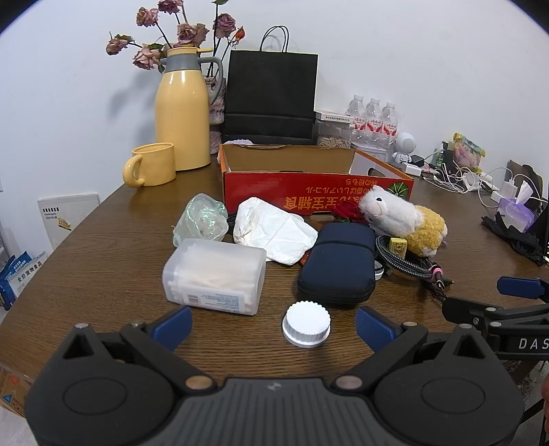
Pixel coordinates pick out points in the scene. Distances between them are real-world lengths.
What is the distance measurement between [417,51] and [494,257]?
30.59 inches

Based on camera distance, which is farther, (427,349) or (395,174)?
(395,174)

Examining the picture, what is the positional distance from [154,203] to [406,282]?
0.404 metres

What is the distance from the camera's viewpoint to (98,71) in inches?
22.77

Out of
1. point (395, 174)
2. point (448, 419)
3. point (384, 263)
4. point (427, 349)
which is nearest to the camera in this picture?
point (448, 419)

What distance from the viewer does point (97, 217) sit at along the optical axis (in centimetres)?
35.7

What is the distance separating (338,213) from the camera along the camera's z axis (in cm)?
31.0

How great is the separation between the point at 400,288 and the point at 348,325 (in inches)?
3.52

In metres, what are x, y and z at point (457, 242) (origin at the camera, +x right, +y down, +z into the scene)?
(0.316, -0.009, 0.360)

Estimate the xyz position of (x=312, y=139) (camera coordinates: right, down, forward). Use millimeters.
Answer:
(108, -317, 693)

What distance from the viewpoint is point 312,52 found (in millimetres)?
631

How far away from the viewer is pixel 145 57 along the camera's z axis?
429mm

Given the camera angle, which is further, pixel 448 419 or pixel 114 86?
pixel 114 86

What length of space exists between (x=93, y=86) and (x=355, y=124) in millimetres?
944

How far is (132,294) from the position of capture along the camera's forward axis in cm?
22.4

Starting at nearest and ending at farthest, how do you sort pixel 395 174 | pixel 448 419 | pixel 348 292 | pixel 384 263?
pixel 448 419 → pixel 348 292 → pixel 384 263 → pixel 395 174

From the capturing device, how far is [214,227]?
0.869 ft

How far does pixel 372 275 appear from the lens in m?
0.224

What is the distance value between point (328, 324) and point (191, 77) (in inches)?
22.67

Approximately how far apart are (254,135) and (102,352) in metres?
0.709

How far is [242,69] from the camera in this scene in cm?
57.7

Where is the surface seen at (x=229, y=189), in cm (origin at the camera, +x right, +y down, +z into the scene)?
(-6.1, -7.8, 33.6)

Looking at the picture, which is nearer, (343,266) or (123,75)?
(343,266)
